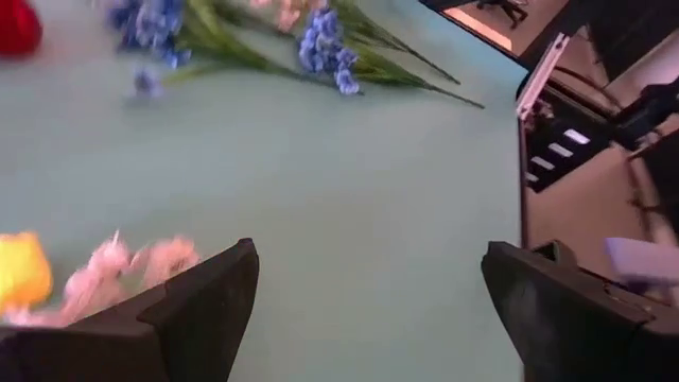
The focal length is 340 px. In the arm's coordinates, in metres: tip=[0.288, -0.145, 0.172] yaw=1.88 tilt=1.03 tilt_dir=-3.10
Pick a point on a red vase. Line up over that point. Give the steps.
Red vase: pixel (19, 22)
Where the gripper would land: (257, 356)
Offset right in the picture ≈ -0.238 m
Offset up in the picture ≈ 0.234 m
Picture right, in the arm's axes = (cos(yaw), sin(yaw)) = (cos(1.88), sin(1.88)) = (-0.304, 0.953)
Picture up, in the arm's axes = (-sin(yaw), cos(yaw)) = (-0.953, -0.304)
Move = offset right × picture right + offset up × picture up = -0.238 × (-0.304, 0.953) + 0.234 × (-0.953, -0.304) = (-0.151, -0.298) m
Target = tip + move = (0.288, -0.145) + (-0.151, -0.298) = (0.137, -0.443) m
Length of the move = √((-0.151)² + (-0.298)²) = 0.334 m
Lined up before the move (within 0.02 m)? 0.334 ≥ 0.02, so no
